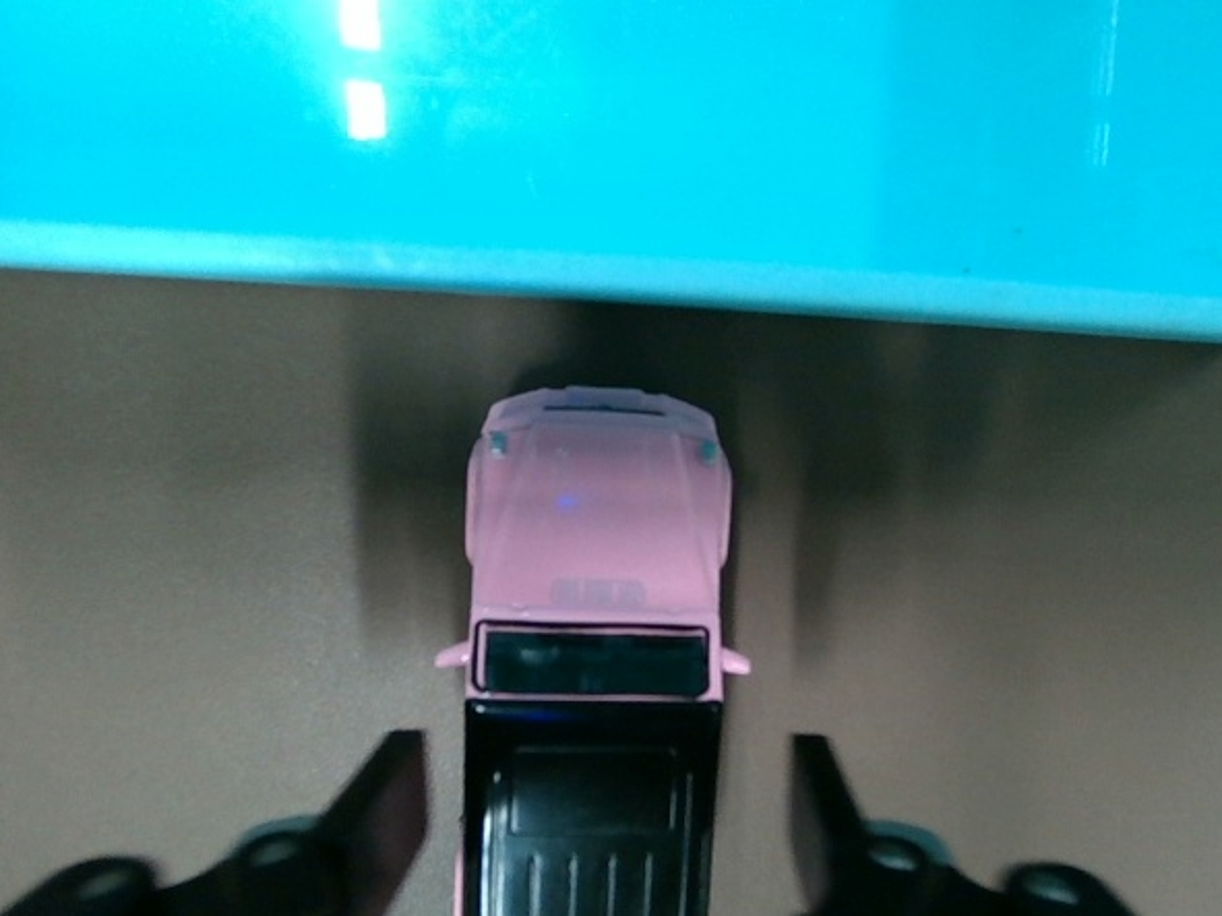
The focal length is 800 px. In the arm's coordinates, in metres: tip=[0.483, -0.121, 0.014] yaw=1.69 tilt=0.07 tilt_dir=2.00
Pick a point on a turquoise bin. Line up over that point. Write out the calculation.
Turquoise bin: pixel (315, 100)
Where the gripper would land: (614, 765)
Error right in the image ~ -0.064 m
Error up in the image ~ 0.144 m
Image right, in the arm's axes = (cos(yaw), sin(yaw)) = (cos(1.69), sin(1.69)) = (-0.119, 0.993)
Image up, in the arm's axes = (-sin(yaw), cos(yaw)) = (-0.993, -0.119)
Move = error right * image right + error up * image up = -0.064 * (-0.119, 0.993) + 0.144 * (-0.993, -0.119) = (-0.135, -0.081) m
New position = tip + move = (0.483, -0.121) + (-0.135, -0.081) = (0.348, -0.202) m
Length of the move = sqrt((-0.135)**2 + (-0.081)**2) = 0.157 m
Lined up already (within 0.02 m)? 0.157 >= 0.02, so no
